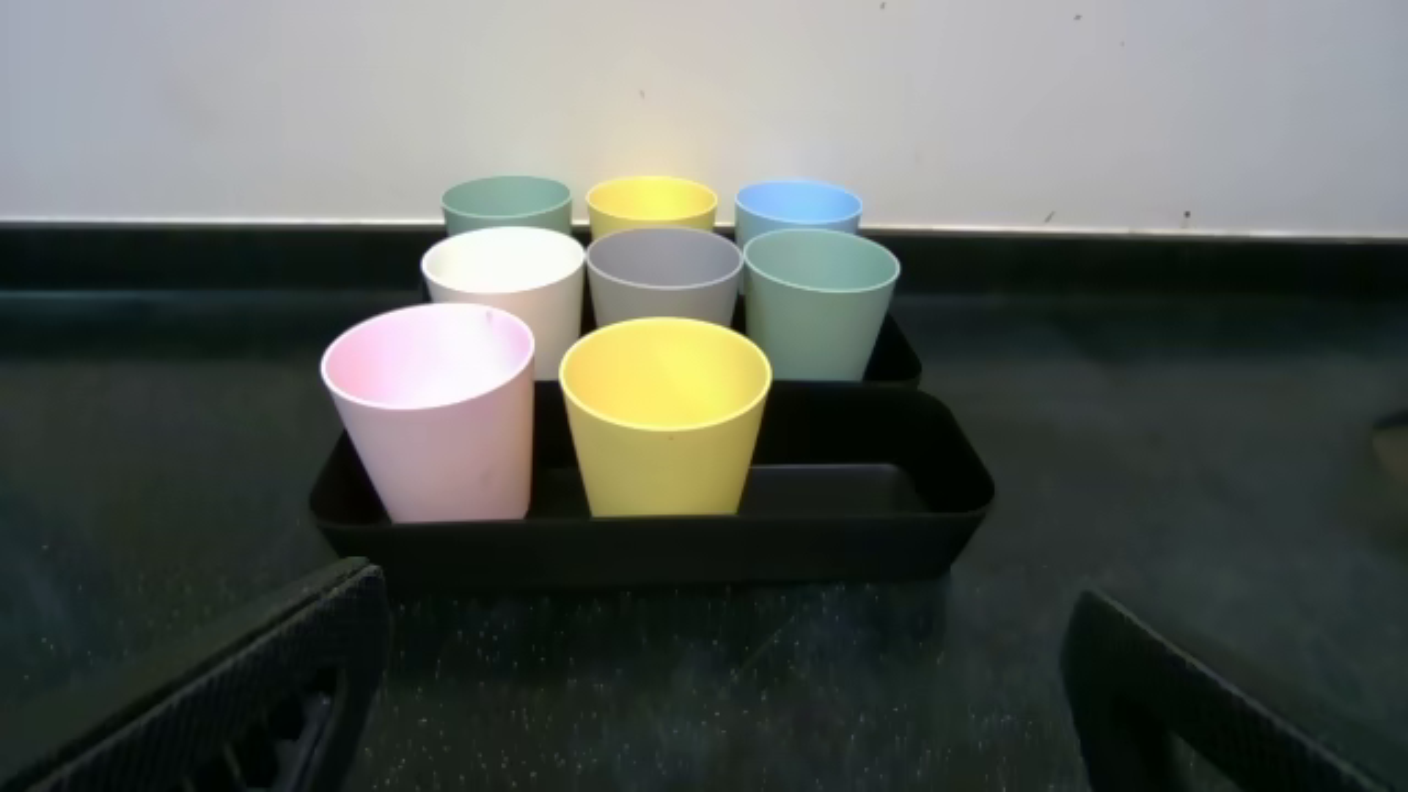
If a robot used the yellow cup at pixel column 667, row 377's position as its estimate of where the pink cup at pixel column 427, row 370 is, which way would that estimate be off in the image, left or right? right
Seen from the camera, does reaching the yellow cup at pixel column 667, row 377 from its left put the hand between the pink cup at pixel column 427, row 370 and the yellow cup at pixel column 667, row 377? yes
